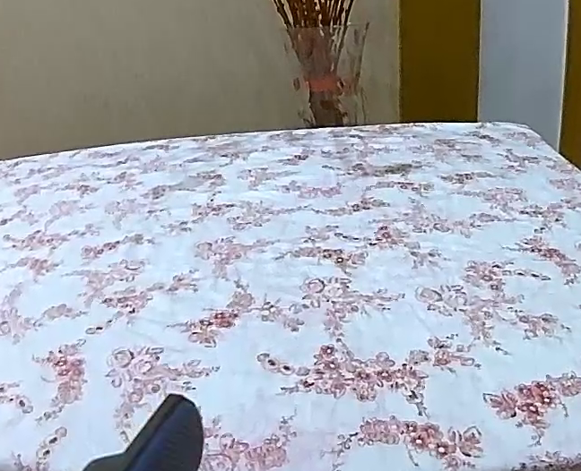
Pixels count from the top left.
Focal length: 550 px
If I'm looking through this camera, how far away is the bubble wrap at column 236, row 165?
Not found

In three-dimensional space, how far apart are the spot at pixel column 394, row 305 and the spot at pixel column 470, row 68?
Approximately 85.3 centimeters

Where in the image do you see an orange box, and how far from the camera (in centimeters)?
No orange box in this image

What distance separates the floral tablecloth at column 255, row 310 from the camera?
Approximately 35.0 centimeters

For this image, determine the depth of the spot at pixel column 293, row 168.
Approximately 59.8 centimeters

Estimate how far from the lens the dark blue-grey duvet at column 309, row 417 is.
Not found

